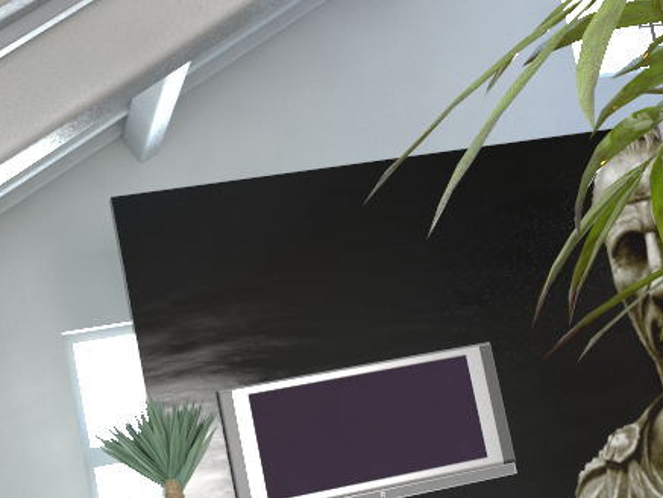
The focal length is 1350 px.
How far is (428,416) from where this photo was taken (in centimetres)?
631

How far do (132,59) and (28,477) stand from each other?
353 cm

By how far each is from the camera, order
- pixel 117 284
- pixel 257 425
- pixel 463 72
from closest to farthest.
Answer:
pixel 257 425
pixel 117 284
pixel 463 72

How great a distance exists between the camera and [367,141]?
8.40 metres

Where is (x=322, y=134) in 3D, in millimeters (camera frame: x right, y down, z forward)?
(-56, -705, 8337)

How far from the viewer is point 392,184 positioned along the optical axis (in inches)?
259

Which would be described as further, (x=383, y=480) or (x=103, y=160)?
(x=103, y=160)

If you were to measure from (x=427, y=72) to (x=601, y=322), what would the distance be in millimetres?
2544

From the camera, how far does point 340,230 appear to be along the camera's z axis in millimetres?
6468

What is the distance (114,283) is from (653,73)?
7070 mm

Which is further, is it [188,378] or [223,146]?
[223,146]

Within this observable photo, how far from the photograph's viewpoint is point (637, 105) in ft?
29.2

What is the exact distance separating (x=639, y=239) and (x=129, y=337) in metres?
3.03

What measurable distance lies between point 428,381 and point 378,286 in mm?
517

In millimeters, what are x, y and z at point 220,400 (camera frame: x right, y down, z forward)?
(-503, 687, 6109)

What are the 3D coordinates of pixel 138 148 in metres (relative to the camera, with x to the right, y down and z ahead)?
(-1.12, -0.58, 7.84)

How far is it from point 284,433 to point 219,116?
269 centimetres

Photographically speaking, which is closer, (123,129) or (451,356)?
(451,356)

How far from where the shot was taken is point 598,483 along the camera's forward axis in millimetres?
6485

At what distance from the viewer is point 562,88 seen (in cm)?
878

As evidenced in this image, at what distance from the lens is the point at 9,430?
24.7ft

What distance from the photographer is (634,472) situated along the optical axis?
654 cm

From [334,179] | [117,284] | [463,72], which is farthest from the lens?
[463,72]
